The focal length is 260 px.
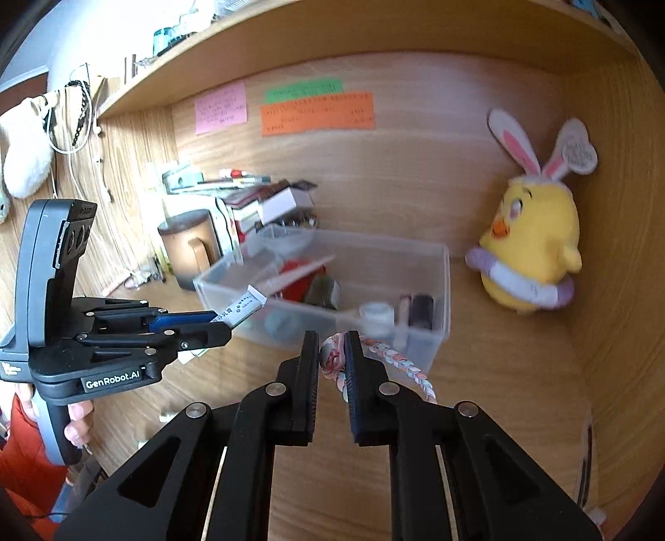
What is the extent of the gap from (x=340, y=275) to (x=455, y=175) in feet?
0.784

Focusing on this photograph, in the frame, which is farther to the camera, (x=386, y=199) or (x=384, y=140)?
(x=386, y=199)

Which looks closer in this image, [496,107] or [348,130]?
[496,107]

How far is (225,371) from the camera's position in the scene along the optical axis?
246 millimetres

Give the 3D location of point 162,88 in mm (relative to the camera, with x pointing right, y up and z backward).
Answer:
(-292, 331, -290)

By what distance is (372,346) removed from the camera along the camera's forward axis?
13.7cm

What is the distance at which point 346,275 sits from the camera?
1.210 ft

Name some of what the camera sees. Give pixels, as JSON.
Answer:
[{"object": "bin", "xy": [441, 291]}]

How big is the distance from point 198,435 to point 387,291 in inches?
12.30

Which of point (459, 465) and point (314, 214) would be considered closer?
point (459, 465)

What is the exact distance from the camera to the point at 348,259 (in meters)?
0.353

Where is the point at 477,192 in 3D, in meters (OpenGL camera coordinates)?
(0.236, 0.131, -0.340)

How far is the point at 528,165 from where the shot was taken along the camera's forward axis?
9.73 inches

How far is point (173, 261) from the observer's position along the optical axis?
0.348 meters

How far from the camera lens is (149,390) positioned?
21.7 centimetres

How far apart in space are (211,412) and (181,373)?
8.85 inches

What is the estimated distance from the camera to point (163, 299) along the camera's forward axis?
367 millimetres
